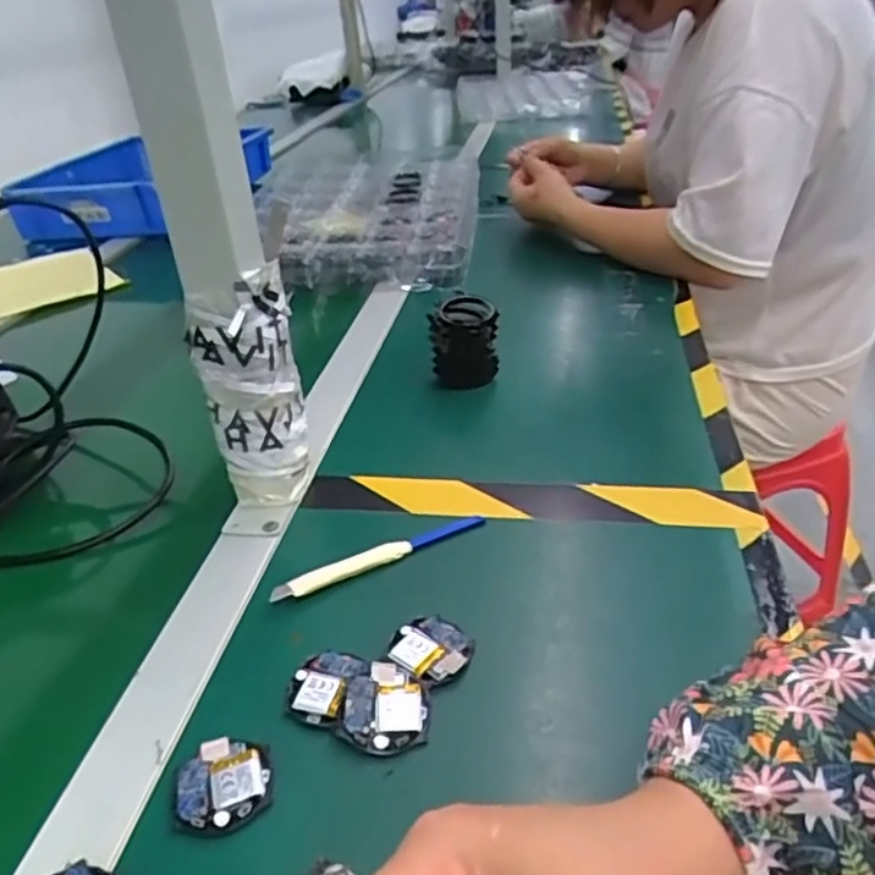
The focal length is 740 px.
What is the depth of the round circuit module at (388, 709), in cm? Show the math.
Edges: (383, 662), (383, 757)
True size across the view ≈ 4.6 cm
Size in pixels = 757 - 662 = 95 px
Depth = focal length · true size / size in pixels = 740 · 4.6 / 95 = 35.8 cm
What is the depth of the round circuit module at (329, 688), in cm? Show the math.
Edges: (344, 652), (299, 721)
True size across the view ≈ 4.1 cm
Size in pixels = √((344 - 299)² + (721 - 652)²) = 82 px
Depth = focal length · true size / size in pixels = 740 · 4.1 / 82 = 37.0 cm
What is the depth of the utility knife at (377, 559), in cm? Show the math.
Edges: (269, 598), (481, 517)
True size across the view ≈ 13.7 cm
Size in pixels = √((481 - 269)² + (598 - 517)²) = 227 px
Depth = focal length · true size / size in pixels = 740 · 13.7 / 227 = 44.7 cm
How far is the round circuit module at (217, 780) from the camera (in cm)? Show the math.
Edges: (174, 787), (272, 787)
True size across the view ≈ 4.3 cm
Size in pixels = 272 - 174 = 98 px
Depth = focal length · true size / size in pixels = 740 · 4.3 / 98 = 32.5 cm
